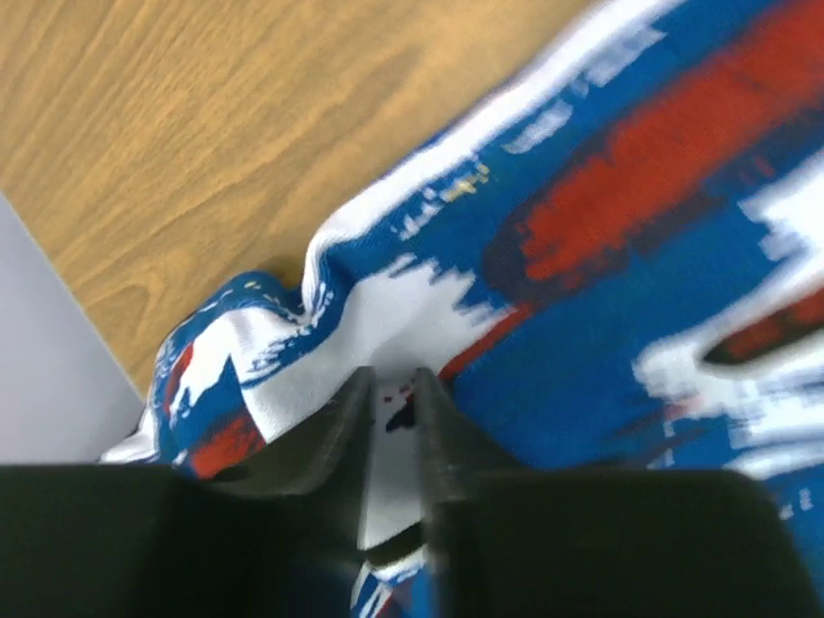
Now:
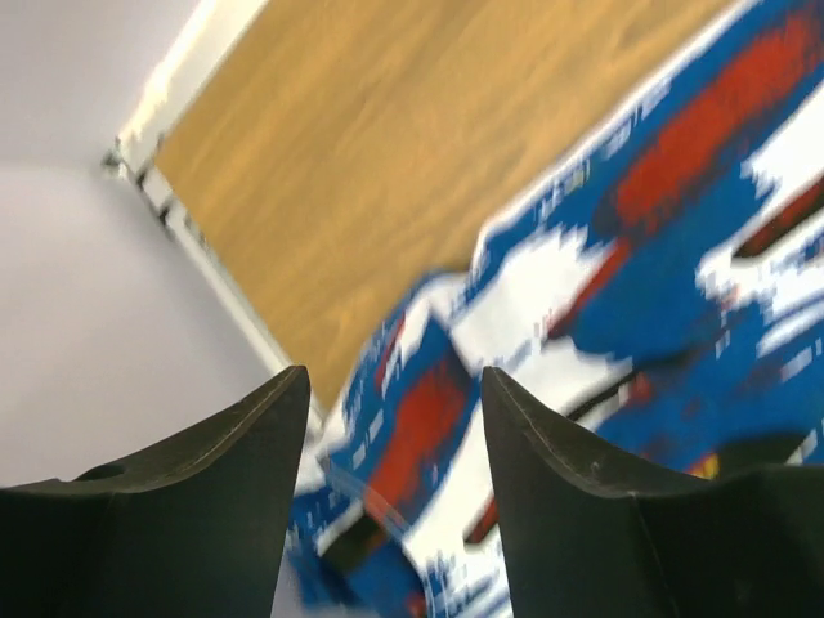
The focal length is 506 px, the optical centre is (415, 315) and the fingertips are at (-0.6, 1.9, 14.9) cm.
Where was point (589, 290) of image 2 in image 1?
[465, 362]
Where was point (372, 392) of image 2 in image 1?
[163, 416]
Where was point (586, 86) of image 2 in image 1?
out of view
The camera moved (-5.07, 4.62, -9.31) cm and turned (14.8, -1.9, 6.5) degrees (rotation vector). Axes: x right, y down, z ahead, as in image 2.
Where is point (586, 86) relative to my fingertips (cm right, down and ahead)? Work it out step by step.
Match in image 1: out of view, so can't triangulate
Depth by eye ≈ 21.6 cm
Right of the camera ≈ 7.4 cm
Down from the camera ≈ -9.9 cm
From the fingertips = (right, down, depth) - fingertips = (7.4, -9.9, 21.6) - (-0.6, 1.9, 14.9) = (8.0, -11.8, 6.7) cm
Between the fingers? no
